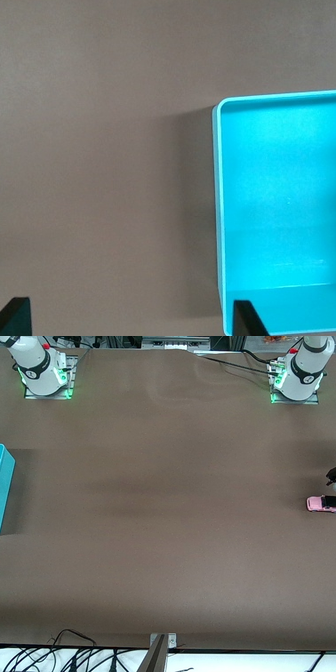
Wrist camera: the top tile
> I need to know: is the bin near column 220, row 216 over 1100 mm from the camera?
nope
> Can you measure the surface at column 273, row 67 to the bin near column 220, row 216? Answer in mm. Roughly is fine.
227 mm
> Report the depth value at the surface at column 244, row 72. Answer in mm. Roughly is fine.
496 mm
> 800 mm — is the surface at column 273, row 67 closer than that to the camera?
yep
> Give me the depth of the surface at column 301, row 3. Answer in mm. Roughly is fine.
482 mm
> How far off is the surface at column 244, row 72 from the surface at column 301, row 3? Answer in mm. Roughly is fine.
118 mm
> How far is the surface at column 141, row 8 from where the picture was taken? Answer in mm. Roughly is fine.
476 mm
